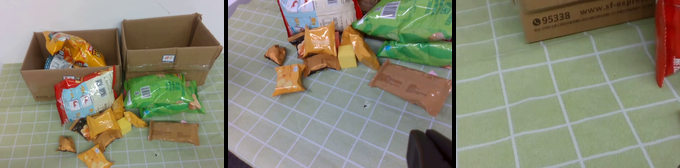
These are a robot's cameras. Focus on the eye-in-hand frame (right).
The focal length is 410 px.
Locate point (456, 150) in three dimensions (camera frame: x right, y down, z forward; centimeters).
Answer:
(-9.1, 5.5, 33.3)

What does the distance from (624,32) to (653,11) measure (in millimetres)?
44

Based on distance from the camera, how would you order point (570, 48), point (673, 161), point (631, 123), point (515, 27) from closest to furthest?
point (673, 161)
point (631, 123)
point (570, 48)
point (515, 27)

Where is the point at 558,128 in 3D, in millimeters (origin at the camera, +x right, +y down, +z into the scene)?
(-8, 37, 342)

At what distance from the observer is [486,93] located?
38.4 centimetres

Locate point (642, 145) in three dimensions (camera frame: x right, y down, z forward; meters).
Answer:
(0.057, 0.048, 0.321)

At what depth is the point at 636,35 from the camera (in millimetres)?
426

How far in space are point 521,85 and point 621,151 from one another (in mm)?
122

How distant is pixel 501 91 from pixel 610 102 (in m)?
0.104

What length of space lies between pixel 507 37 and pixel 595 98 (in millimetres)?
144

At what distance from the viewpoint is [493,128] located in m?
0.349

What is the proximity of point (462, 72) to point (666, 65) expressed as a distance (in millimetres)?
197

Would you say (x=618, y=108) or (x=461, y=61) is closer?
(x=618, y=108)

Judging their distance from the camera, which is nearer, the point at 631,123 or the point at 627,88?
the point at 631,123

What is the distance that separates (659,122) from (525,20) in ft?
0.566

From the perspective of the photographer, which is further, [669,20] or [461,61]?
[461,61]

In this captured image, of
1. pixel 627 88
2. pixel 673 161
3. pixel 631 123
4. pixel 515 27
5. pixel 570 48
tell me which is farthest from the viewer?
pixel 515 27

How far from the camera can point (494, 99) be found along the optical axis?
14.85 inches

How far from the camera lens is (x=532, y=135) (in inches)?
13.35

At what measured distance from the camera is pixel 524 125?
348 millimetres

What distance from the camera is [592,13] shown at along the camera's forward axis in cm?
43.3

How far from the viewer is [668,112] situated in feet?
1.132

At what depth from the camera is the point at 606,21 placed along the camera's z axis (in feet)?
1.455
